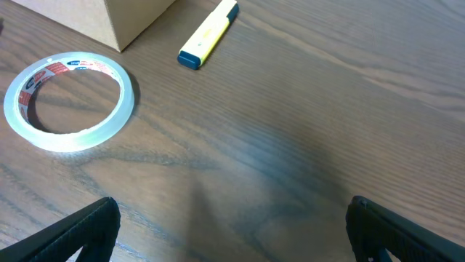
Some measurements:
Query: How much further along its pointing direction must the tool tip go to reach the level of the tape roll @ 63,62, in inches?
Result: 6 in or so.
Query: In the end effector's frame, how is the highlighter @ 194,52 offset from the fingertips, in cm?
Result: It's 4 cm left, 4 cm up and 18 cm forward.
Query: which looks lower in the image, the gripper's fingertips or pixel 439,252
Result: Pixel 439,252 is lower in the image.
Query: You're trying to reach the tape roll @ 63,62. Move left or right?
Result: That's left.
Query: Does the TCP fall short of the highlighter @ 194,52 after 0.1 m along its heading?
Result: Yep.
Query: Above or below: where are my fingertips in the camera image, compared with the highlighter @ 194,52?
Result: The fingertips appear below the highlighter @ 194,52 in the camera image.
